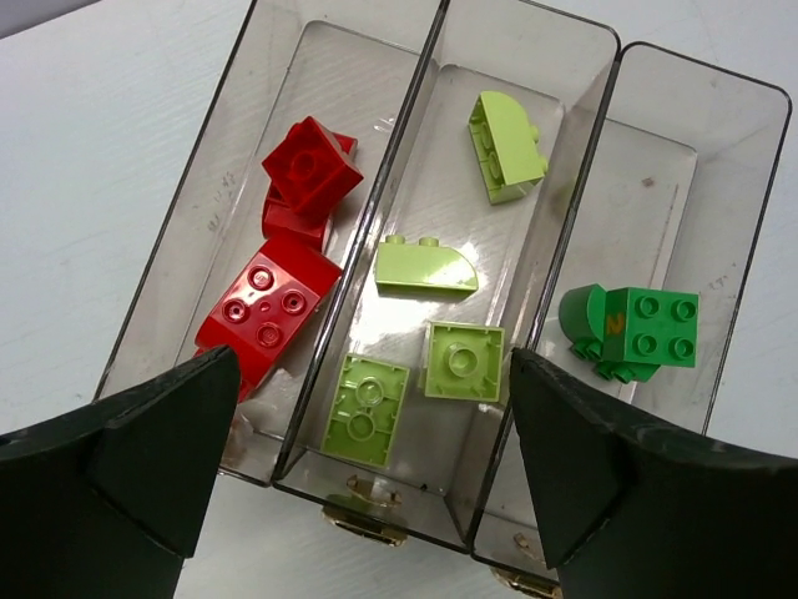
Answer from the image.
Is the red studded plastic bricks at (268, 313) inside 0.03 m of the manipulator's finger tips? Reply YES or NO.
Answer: NO.
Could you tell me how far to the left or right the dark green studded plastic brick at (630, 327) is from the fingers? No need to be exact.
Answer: The lateral shift required before the jaws line up with the dark green studded plastic brick at (630, 327) is 0.11 m to the right.
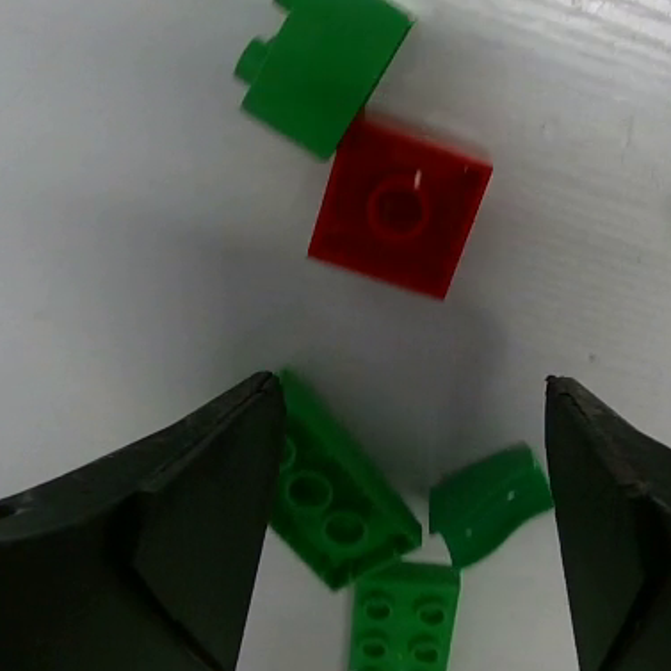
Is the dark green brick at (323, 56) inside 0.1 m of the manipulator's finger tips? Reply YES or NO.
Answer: YES.
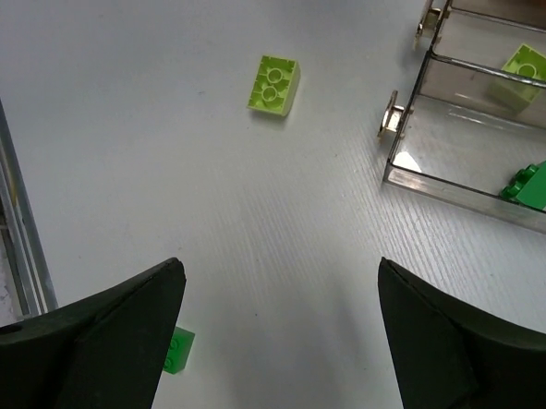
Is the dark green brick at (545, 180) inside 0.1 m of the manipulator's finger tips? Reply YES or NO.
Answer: NO.
